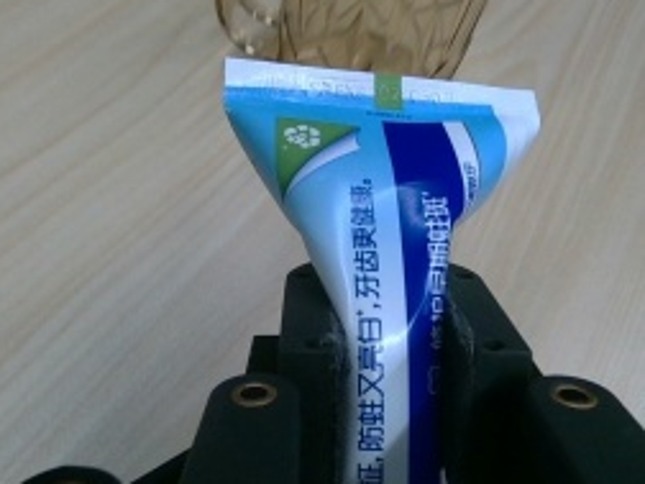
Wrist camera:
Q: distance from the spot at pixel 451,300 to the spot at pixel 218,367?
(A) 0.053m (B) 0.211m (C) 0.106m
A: C
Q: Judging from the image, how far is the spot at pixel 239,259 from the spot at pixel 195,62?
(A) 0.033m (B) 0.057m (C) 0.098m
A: C
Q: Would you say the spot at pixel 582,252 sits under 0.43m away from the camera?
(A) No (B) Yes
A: B
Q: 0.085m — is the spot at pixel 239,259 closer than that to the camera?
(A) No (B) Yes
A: A
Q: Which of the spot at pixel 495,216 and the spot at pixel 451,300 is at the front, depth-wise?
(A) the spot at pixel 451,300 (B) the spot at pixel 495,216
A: A
